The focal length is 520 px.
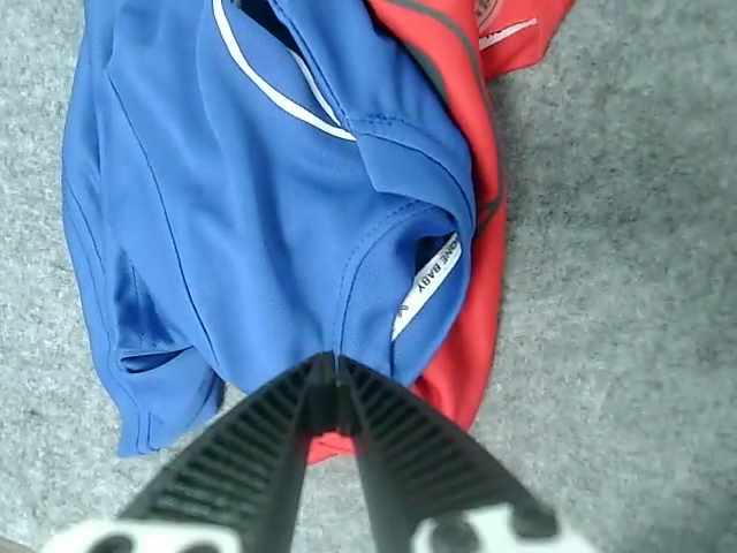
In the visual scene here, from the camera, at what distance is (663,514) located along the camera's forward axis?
0.22 meters

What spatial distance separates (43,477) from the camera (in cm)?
28.0

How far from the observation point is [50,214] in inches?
10.28

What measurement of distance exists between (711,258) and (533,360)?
0.263 feet

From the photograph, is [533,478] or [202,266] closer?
[202,266]

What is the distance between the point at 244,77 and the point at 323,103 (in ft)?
0.09

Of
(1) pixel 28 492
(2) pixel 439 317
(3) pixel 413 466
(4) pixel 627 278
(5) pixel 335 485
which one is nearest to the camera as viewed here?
(3) pixel 413 466

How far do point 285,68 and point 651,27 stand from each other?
5.68 inches

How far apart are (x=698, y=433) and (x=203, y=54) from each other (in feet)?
0.79

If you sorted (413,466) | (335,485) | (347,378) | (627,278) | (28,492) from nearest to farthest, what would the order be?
(413,466), (347,378), (627,278), (335,485), (28,492)

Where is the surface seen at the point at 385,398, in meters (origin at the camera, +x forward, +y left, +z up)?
(0.112, -0.004, -0.026)

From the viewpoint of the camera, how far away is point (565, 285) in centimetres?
22.0

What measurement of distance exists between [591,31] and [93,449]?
304 mm

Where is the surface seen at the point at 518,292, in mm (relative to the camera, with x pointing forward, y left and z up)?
(224, -65, -6)

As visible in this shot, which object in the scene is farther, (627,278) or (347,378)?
(627,278)

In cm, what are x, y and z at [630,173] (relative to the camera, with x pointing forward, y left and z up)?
(21.0, -10.6, 4.2)

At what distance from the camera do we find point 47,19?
0.812ft

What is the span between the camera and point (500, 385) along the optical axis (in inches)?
9.02

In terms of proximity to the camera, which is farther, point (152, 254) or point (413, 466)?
point (152, 254)

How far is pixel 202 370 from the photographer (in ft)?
0.77

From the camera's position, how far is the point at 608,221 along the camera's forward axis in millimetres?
214

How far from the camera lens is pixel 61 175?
25.8 cm

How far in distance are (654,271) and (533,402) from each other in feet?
0.24
